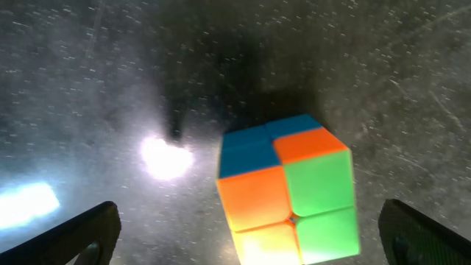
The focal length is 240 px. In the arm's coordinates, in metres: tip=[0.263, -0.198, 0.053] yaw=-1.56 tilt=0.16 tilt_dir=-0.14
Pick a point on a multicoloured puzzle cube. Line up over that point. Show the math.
Multicoloured puzzle cube: pixel (286, 192)
Spot straight below the gripper: (235, 220)
Gap right in the picture ≈ 0.018 m
Gap up in the picture ≈ 0.015 m
Picture right, in the arm's axes = (cos(yaw), sin(yaw)) = (cos(-1.56), sin(-1.56)) = (0.011, -1.000)
Picture up, in the arm's axes = (-sin(yaw), cos(yaw)) = (1.000, 0.011)
Move = gap right · picture right + gap up · picture up = 0.018 · (0.011, -1.000) + 0.015 · (1.000, 0.011) = (0.015, -0.018) m
Target = tip + move = (0.263, -0.198) + (0.015, -0.018) = (0.278, -0.216) m
Distance to move = √(0.015² + (-0.018)²) = 0.023 m
Lined up before moving (within 0.02 m)? 0.023 ≥ 0.02, so no
